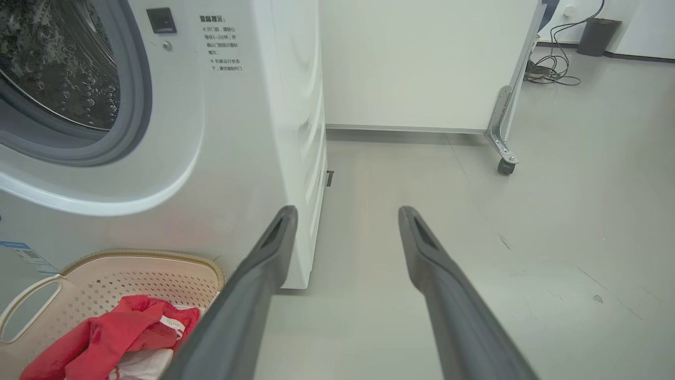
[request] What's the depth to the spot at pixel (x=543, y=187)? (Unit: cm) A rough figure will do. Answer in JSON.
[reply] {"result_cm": 75}
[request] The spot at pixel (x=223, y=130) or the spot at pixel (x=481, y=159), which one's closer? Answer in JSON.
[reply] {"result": "spot at pixel (x=223, y=130)"}
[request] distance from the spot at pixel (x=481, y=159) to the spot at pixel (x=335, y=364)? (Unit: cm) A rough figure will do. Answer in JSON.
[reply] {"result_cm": 80}
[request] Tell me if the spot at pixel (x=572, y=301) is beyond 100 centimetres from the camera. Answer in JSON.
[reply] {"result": false}
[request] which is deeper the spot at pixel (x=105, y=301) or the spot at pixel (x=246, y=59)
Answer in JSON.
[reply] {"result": "spot at pixel (x=105, y=301)"}
